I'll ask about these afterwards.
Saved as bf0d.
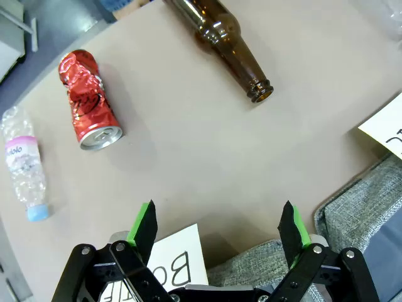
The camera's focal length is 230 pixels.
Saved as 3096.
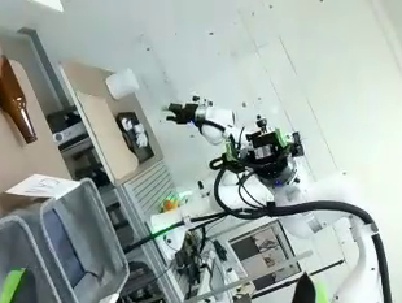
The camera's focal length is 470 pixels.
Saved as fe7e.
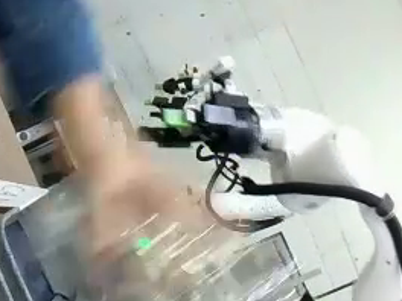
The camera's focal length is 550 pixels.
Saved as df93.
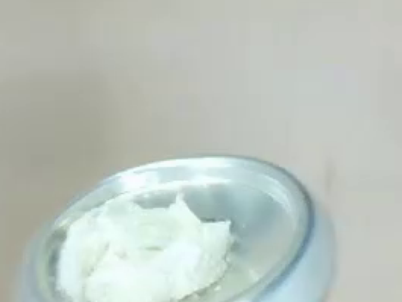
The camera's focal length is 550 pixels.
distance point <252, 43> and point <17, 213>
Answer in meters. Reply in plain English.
roughly 0.131 m
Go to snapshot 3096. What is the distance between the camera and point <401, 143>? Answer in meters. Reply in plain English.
Roughly 3.247 m.
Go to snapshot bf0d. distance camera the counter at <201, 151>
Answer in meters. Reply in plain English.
Close to 0.247 m.
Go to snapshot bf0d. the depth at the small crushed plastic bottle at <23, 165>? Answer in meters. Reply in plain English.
About 0.247 m from the camera.
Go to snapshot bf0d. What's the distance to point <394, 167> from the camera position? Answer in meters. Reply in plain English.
That's 0.164 m.
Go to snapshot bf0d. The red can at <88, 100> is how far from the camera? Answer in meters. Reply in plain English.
Looks like 0.228 m.
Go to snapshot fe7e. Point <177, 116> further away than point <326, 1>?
no
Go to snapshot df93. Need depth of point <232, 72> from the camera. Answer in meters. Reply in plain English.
About 0.243 m from the camera.
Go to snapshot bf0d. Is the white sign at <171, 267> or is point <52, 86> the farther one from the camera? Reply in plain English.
I think point <52, 86>.
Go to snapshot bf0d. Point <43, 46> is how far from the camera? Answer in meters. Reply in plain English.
Its depth is about 1.445 m.
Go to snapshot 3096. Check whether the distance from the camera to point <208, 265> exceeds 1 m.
yes
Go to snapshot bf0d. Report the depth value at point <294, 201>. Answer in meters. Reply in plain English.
Roughly 0.226 m.
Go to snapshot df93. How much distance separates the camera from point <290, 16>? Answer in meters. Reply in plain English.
Close to 0.242 m.
